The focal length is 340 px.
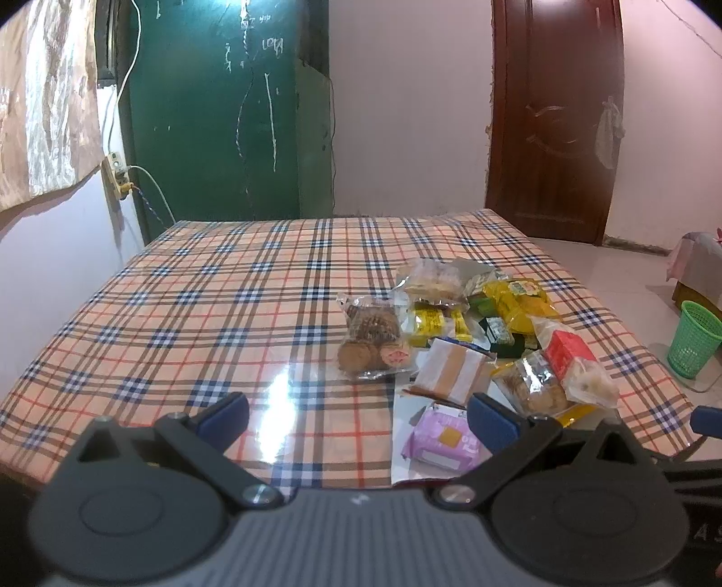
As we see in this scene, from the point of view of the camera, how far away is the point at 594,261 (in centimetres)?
162.5

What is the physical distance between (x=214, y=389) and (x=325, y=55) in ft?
5.322

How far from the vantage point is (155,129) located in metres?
0.800

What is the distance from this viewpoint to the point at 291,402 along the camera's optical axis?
30.2cm

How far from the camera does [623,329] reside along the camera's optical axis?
37.8 cm

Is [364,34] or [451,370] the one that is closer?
[451,370]

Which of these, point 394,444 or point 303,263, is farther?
point 303,263

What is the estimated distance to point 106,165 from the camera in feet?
2.417

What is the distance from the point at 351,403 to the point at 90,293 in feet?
3.021

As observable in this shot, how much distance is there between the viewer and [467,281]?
1.464ft

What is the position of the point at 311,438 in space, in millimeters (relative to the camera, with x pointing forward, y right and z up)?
(267, -42, -101)

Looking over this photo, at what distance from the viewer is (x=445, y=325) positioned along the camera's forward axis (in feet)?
1.188

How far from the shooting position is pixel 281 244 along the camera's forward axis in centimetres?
63.5

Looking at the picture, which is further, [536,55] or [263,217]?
[536,55]

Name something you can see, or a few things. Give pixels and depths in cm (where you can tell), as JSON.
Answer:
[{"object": "green door", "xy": [217, 113], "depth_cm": 78.4}, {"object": "purple packet", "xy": [445, 436], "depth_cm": 23.2}, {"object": "clear cookie bag", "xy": [372, 337]}, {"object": "brown door", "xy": [551, 118], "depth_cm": 141.2}, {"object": "plaid table", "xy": [181, 316], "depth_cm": 42.0}, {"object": "white-and-tan packet", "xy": [451, 370], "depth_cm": 27.5}]

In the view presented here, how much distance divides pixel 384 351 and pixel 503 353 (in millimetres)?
133

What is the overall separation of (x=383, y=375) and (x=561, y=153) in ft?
6.348

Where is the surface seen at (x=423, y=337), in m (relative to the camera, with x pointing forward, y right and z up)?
(0.360, 0.067, -0.022)
